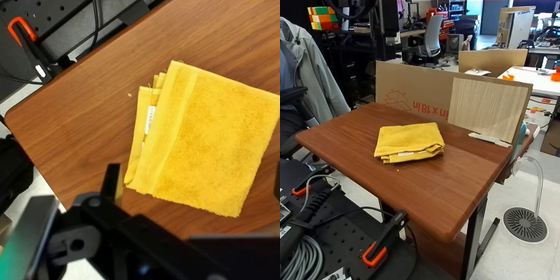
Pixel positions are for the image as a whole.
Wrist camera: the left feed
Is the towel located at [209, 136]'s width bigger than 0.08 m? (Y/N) Y
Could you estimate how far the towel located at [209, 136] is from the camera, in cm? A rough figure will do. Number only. 39
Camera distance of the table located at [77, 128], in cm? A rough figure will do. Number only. 43
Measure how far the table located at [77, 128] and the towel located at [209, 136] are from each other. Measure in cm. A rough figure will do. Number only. 20
